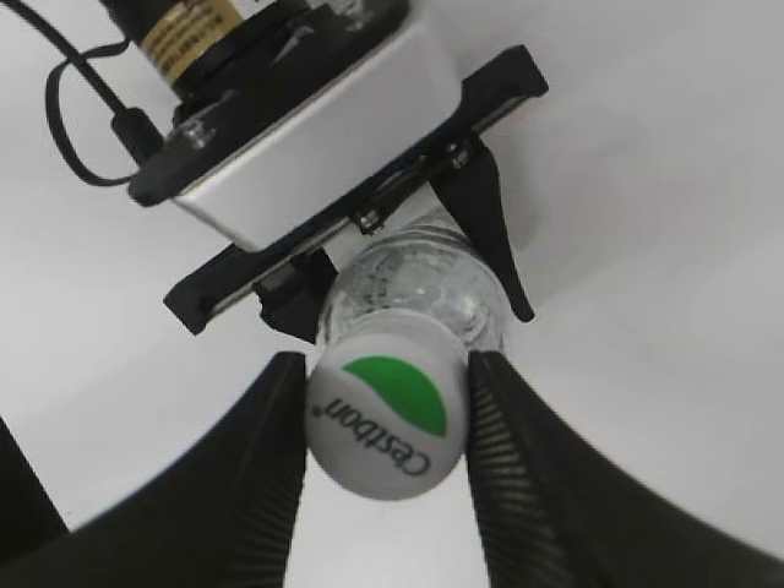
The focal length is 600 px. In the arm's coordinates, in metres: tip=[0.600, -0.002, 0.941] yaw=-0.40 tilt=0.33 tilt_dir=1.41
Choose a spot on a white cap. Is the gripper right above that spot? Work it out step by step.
White cap: pixel (386, 423)
Spot straight below the gripper: (389, 397)
Offset right in the image ≈ 0.000 m
Offset up in the image ≈ -0.001 m
Image right, in the arm's axes = (cos(yaw), sin(yaw)) = (cos(-0.40), sin(-0.40)) = (0.921, -0.389)
Image up, in the arm's axes = (-sin(yaw), cos(yaw)) = (0.389, 0.921)
Move = offset right * image right + offset up * image up = 0.000 * (0.921, -0.389) + (-0.001) * (0.389, 0.921) = (0.000, -0.001) m
Goal = tip + move = (0.600, -0.002) + (0.000, -0.001) = (0.600, -0.003) m
Distance to move = sqrt(0.000^2 + (-0.001)^2) = 0.001 m
Lined up (within 0.02 m)? 0.001 < 0.02, so yes
